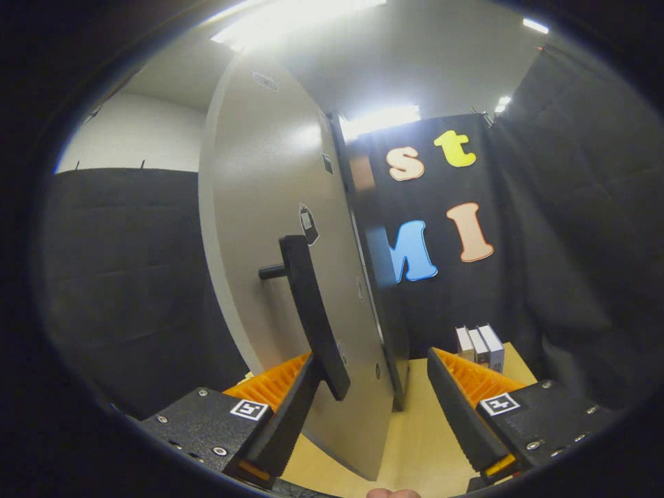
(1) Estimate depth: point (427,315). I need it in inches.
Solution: 37.7 inches
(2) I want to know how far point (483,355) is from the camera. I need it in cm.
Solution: 37.0 centimeters
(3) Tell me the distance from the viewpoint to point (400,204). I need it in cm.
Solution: 104.2 centimeters
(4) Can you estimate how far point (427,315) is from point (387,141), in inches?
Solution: 41.7 inches
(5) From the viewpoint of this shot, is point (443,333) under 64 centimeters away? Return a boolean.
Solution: false
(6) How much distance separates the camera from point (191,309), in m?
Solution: 1.019 meters
